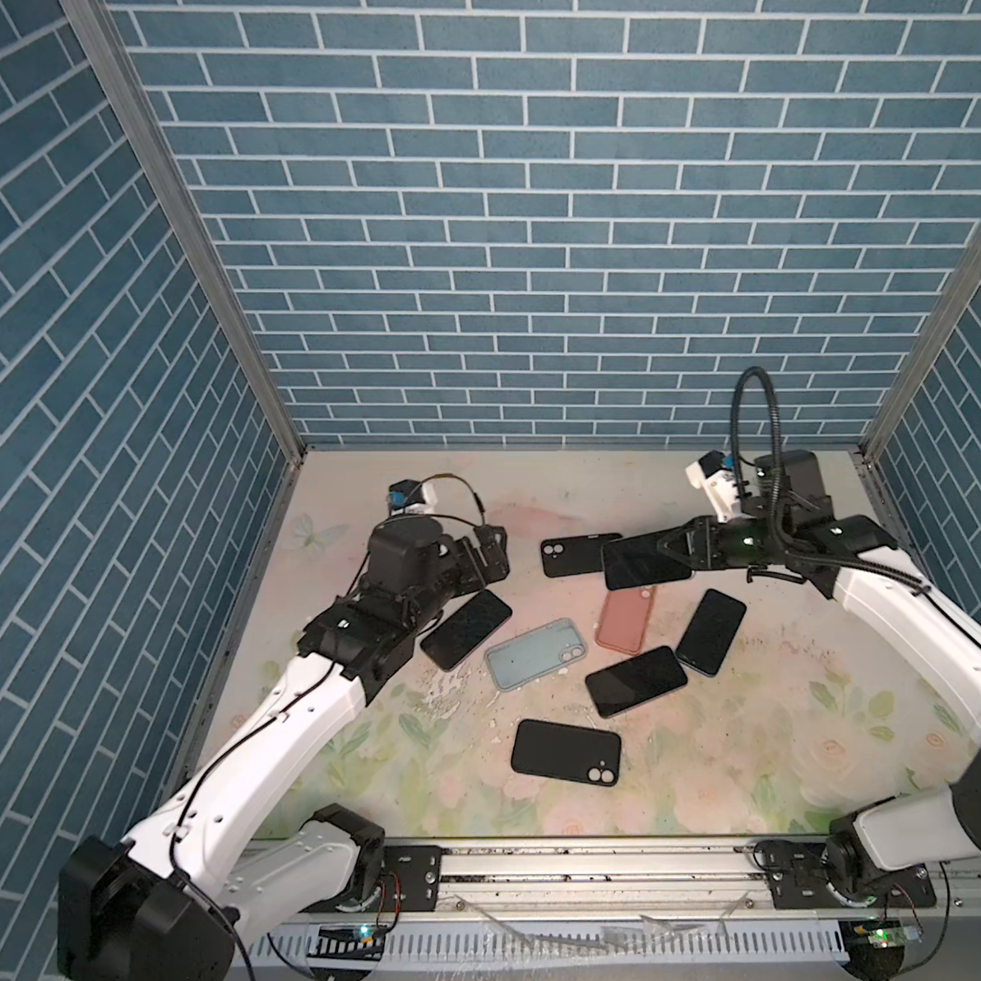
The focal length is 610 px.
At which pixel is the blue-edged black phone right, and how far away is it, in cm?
(705, 650), 94.0 cm
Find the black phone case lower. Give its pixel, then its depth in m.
(544, 750), 0.856 m
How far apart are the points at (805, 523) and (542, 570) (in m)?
0.511
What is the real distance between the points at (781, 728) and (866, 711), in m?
0.135
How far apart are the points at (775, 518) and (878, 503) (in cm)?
67.6
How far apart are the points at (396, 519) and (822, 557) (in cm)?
41.7
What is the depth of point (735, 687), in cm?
92.4
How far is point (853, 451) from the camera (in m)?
1.256
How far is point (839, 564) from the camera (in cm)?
56.4
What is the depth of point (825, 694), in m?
0.915
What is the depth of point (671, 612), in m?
1.000
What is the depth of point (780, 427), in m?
0.622
